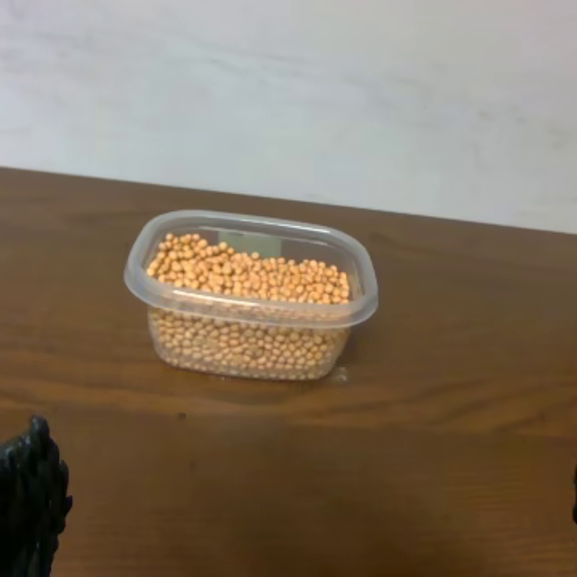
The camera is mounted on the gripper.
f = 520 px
Should the TCP slide left or right to align with the tub @ (250, 347)?
[A] right
[B] left
Answer: B
Moving forward 4.2 in along where it's aimed, does the hand stay short of the tub @ (250, 347)?
[A] No
[B] Yes
Answer: B
Does the end effector need a leftward or rightward shift to align with the beans @ (250, 281)?
[A] right
[B] left
Answer: B
